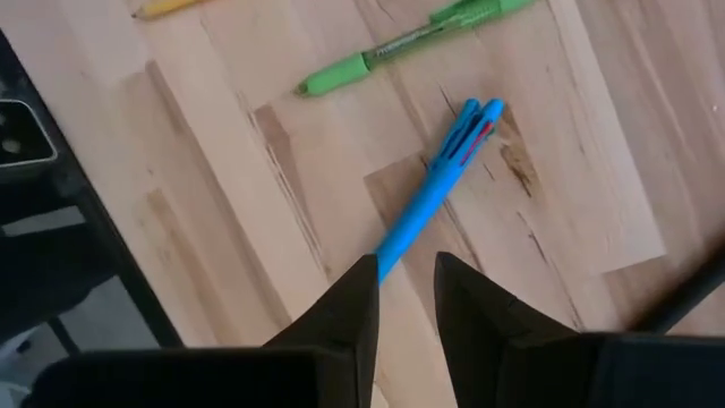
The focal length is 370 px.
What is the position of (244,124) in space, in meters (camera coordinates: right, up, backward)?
(-0.076, 0.049, -0.222)

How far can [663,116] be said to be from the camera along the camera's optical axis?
174 mm

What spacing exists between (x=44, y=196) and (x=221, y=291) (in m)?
0.141

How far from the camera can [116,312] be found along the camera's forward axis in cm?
28.3

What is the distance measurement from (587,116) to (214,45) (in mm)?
209

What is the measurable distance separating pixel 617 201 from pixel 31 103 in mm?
366

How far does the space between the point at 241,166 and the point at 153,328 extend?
15.4 centimetres

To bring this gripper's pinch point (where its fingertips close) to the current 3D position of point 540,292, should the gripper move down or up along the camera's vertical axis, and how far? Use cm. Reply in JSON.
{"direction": "down", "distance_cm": 3.2}

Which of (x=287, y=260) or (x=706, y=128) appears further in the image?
(x=287, y=260)

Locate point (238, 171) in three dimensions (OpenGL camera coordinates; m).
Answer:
(-0.083, 0.021, -0.230)

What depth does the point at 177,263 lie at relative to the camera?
258 millimetres

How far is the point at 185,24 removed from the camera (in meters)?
0.215

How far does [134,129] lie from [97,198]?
0.208ft

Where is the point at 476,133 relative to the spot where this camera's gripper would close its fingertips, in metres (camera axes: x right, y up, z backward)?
(0.043, 0.054, -0.074)

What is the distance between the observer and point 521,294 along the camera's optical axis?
0.210 meters

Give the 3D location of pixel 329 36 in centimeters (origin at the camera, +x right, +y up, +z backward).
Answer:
(-2.2, 9.2, -19.9)

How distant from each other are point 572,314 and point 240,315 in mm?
213

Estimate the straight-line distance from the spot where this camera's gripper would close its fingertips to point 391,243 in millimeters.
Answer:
101

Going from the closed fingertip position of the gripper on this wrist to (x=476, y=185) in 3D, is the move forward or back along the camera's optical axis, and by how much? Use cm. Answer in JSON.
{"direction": "forward", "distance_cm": 9.2}

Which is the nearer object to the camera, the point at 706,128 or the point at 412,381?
the point at 706,128

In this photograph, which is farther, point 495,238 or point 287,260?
point 287,260

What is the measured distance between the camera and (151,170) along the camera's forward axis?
0.244 meters

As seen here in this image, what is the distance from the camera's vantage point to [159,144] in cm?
23.8

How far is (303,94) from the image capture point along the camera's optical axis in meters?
0.209

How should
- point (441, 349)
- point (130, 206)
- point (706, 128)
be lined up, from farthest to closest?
point (130, 206) > point (441, 349) > point (706, 128)

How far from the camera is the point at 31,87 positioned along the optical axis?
247 millimetres

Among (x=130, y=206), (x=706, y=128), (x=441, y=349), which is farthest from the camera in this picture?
(x=130, y=206)
